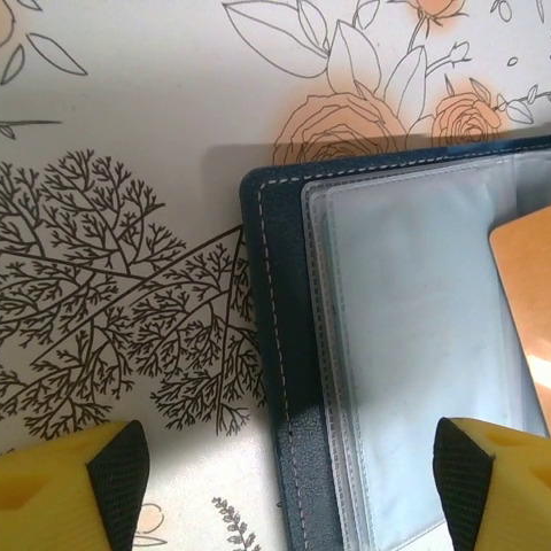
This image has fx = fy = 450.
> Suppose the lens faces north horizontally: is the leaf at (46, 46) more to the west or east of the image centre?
west
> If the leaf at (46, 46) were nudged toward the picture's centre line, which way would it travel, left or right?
right
